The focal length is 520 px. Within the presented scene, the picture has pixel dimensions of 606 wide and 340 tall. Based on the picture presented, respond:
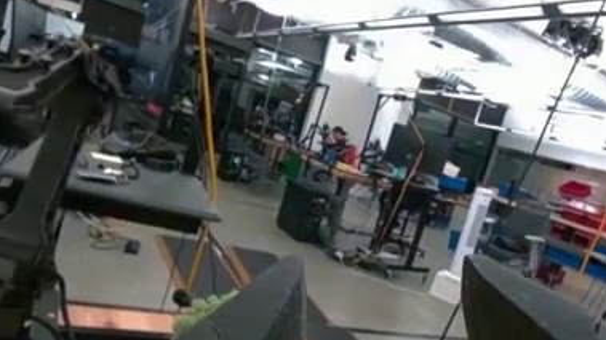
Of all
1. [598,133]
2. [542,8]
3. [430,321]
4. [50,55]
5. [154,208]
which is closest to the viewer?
[50,55]

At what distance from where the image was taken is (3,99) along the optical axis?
1.599 feet

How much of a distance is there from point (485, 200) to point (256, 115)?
2476 mm

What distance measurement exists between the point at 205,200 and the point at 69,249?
2.173m

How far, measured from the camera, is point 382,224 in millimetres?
4719

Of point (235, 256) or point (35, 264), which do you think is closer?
point (35, 264)

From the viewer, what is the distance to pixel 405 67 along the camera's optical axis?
5.267m

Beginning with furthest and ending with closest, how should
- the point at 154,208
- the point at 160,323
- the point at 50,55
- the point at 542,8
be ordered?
the point at 542,8, the point at 154,208, the point at 160,323, the point at 50,55

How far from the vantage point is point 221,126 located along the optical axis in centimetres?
550.5

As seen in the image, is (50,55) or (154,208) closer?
(50,55)

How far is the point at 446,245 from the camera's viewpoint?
16.875ft

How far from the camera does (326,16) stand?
5.184 metres

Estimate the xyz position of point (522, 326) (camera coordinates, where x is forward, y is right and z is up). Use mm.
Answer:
(78, 34, -25)

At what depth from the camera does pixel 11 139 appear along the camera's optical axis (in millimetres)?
511

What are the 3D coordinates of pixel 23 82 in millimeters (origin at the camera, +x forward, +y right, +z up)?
(525, -271, 85)

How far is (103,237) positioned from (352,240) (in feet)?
7.605

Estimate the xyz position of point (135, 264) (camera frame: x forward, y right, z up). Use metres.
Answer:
(3.198, -1.009, -0.573)

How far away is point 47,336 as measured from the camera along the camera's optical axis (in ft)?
2.378

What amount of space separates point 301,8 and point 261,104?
1046mm

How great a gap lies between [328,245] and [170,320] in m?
3.961

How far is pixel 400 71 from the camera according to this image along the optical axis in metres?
5.273

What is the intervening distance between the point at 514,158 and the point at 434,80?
3.674 ft

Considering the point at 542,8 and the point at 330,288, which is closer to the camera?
the point at 542,8
